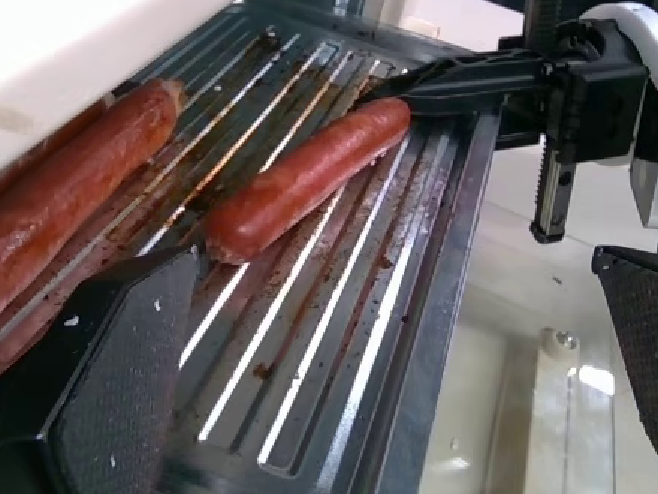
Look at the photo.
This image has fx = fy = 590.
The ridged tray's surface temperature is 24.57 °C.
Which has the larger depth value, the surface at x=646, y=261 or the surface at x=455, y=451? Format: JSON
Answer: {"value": "surface at x=455, y=451"}
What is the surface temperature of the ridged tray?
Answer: 24.57 °C
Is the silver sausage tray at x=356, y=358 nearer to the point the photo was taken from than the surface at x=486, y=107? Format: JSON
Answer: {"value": true}
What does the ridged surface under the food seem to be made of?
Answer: Shiny metal
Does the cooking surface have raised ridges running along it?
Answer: Yes, it does.
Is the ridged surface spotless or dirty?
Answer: Dirty, with brown residue
